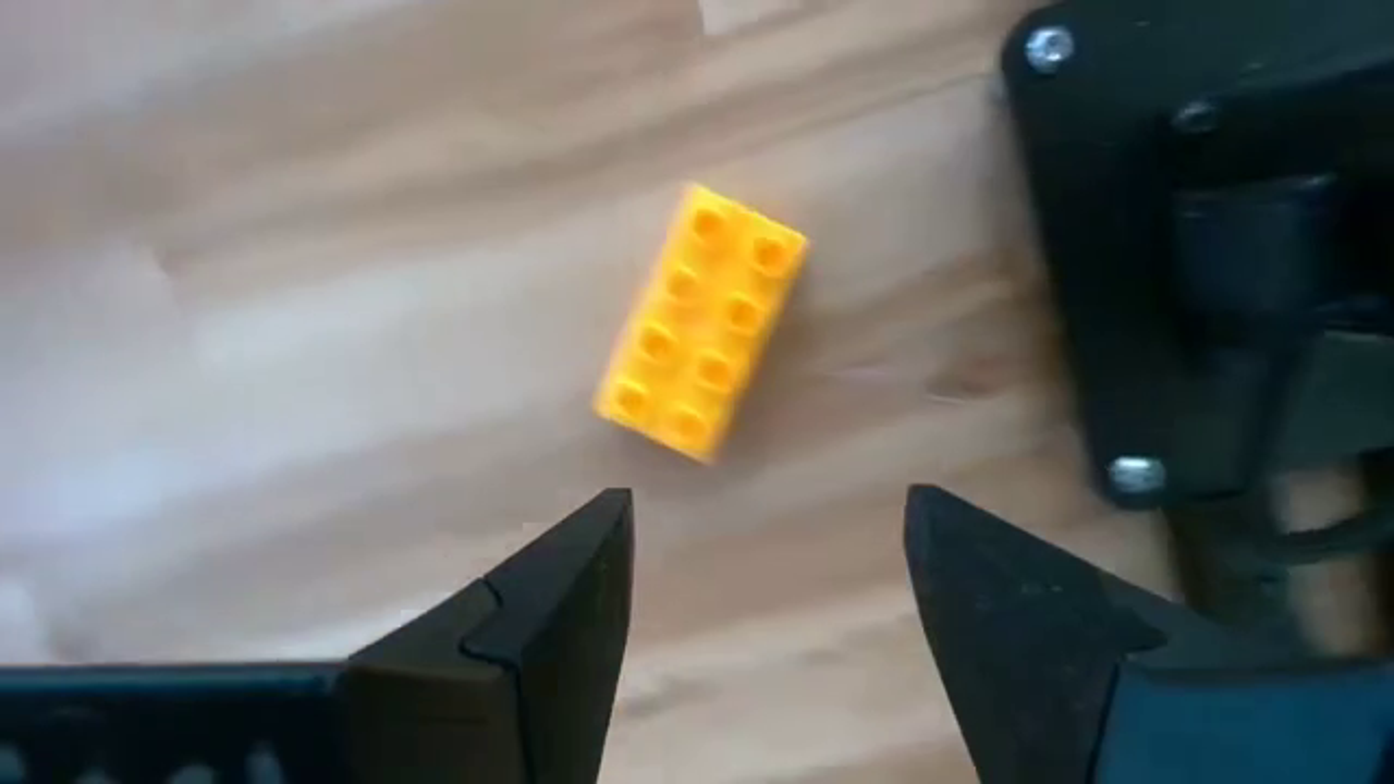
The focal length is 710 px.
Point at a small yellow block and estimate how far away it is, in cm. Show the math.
Pixel: (713, 295)
Endpoints: (650, 436), (751, 211)
Size in pixels = √((751 - 650)² + (436 - 211)²) = 247 px
Actual size ≈ 6.3 cm
Distance = focal length · actual size / size in pixels = 710 · 6.3 / 247 = 18.1 cm
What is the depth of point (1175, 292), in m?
0.164
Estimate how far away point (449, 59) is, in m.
0.190
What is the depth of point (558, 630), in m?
0.067
